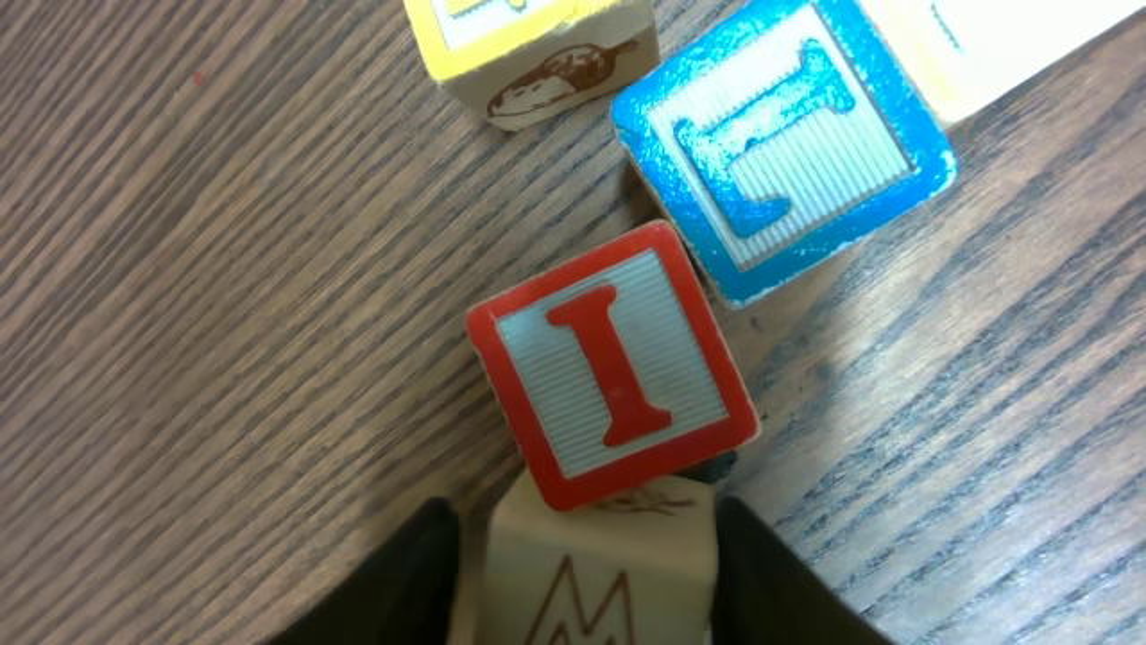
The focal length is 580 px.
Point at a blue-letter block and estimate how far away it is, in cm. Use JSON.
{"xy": [785, 142], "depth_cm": 6.7}
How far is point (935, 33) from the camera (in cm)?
6.2
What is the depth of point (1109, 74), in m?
0.08
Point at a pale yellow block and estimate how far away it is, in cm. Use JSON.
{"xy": [598, 570], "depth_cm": 7.5}
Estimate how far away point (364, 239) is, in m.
0.11
